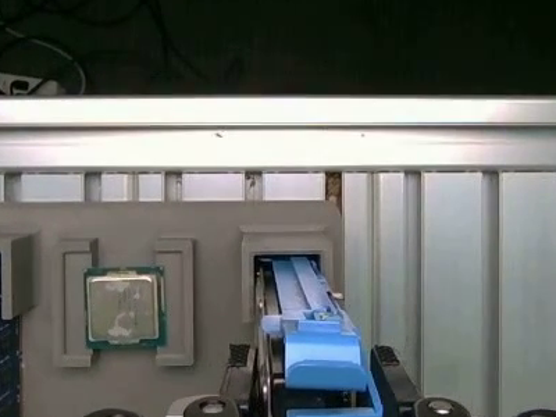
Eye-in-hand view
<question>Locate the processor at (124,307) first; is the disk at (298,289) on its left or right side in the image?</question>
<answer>right</answer>
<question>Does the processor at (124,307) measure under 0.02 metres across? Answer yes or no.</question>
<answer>no</answer>
